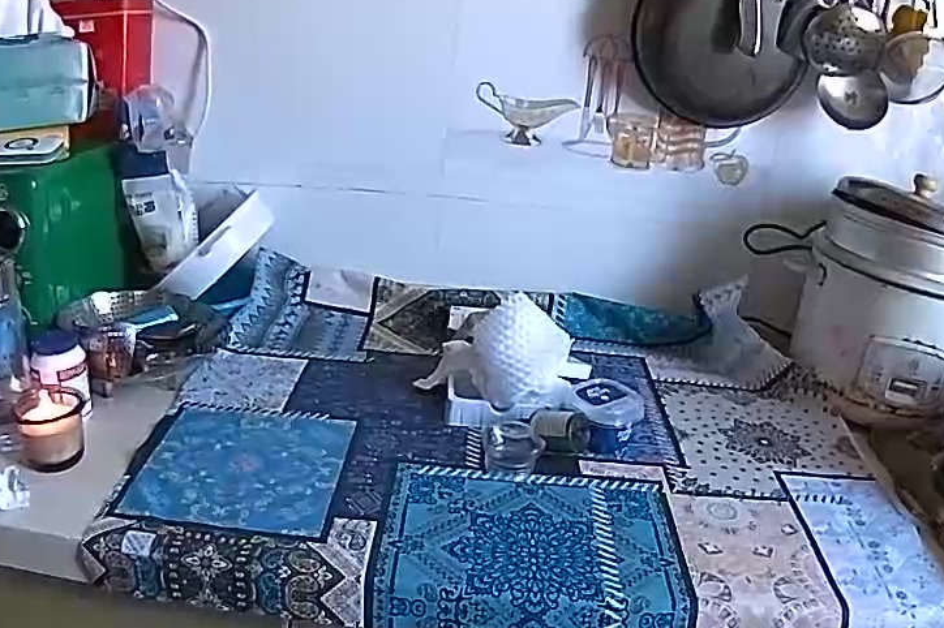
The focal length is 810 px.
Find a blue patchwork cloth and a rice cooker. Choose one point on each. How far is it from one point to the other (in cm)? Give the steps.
Blue patchwork cloth: pixel (510, 554), depth: about 62.1 cm
Rice cooker: pixel (895, 318), depth: about 80.1 cm
Difference in the image plane: about 46.6 cm
Depth difference = 80.1 - 62.1 = 18.0 cm
Distance = sqrt(difference in the image plane^2 + depth difference^2) = sqrt(46.6^2 + 18.0^2) = 50.0 cm
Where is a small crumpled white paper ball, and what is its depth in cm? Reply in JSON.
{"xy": [4, 490], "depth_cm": 57.1}
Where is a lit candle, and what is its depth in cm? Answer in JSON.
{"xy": [51, 424], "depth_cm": 61.9}
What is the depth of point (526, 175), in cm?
96.6
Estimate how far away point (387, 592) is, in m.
0.57
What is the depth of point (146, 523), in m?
0.59
